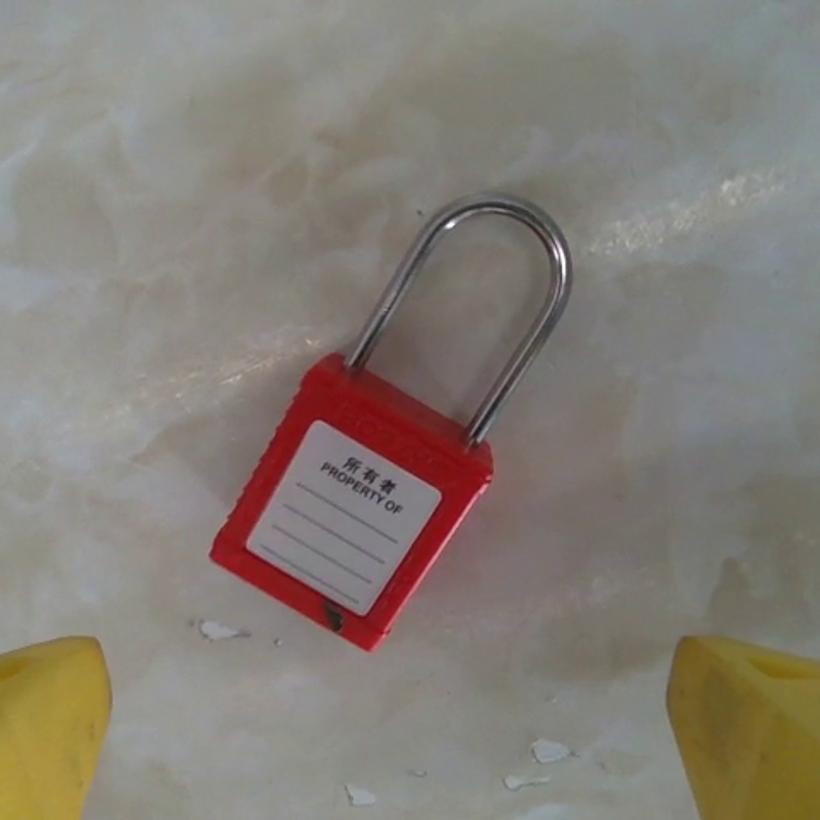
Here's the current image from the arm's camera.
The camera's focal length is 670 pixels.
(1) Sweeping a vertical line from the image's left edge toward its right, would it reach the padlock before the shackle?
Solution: Yes
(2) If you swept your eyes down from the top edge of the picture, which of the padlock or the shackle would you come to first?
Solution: The shackle
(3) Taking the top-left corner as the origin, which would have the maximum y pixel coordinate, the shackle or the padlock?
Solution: The padlock
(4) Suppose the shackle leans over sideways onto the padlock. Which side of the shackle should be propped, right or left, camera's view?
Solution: Left
